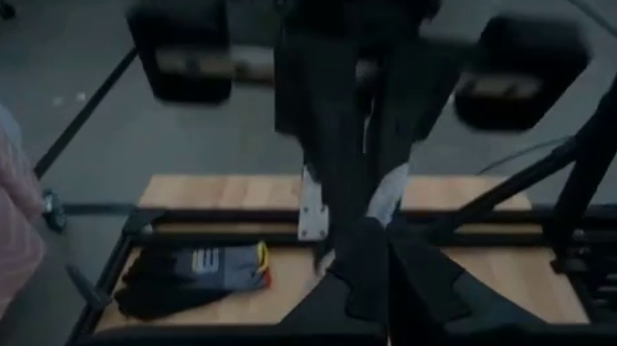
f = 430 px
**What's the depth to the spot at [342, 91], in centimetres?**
15.9

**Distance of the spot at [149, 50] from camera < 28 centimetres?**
Yes

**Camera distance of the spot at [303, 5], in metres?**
0.173

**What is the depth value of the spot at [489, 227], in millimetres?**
739

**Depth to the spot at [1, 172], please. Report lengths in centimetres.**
128.4

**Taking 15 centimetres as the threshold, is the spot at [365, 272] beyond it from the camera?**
No

